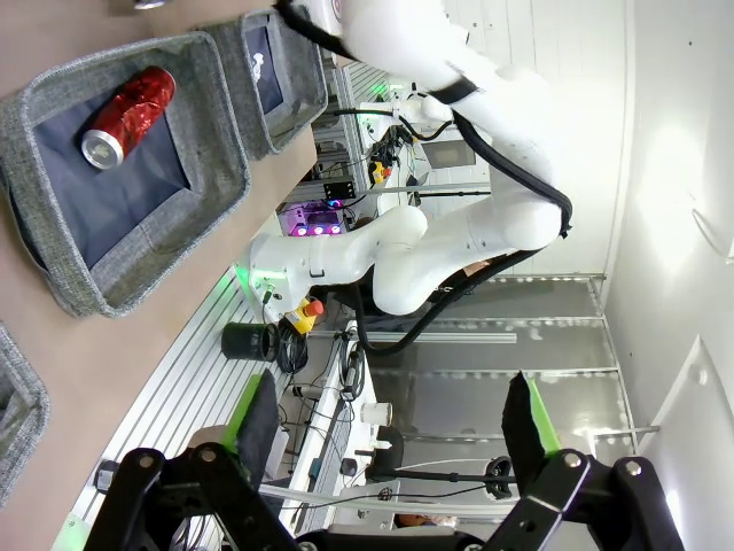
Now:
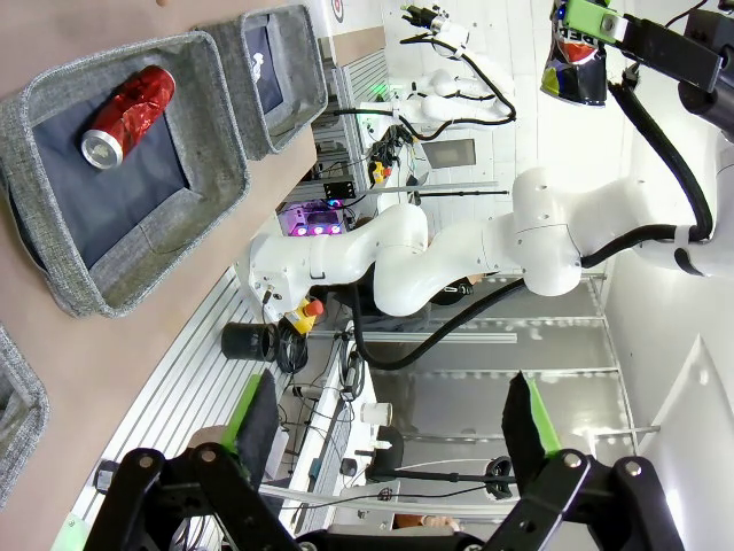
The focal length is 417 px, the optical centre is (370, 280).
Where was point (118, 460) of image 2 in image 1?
[118, 460]
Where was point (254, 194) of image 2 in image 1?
[254, 194]
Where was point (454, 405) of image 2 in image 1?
[454, 405]
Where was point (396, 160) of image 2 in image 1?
[396, 160]
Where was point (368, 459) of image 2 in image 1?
[368, 459]
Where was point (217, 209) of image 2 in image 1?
[217, 209]
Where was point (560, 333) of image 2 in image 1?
[559, 333]
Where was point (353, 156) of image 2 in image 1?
[353, 156]
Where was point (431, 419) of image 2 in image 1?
[431, 419]
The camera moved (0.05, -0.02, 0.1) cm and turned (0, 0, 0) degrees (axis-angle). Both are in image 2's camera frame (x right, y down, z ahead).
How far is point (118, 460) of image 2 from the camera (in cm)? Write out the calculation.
Match in image 1: (118, 460)
Lens distortion: too large to triangulate
Estimated depth ≈ 51.7 cm
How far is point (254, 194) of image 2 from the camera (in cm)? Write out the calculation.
Match in image 1: (254, 194)
Lens distortion: small
With the camera's turn undone = (254, 194) rotated by (0, 0, 0) degrees = (254, 194)
Parallax in x = 254 - 254 = 0 px, too small to triangulate
Estimated depth ≈ 68.8 cm
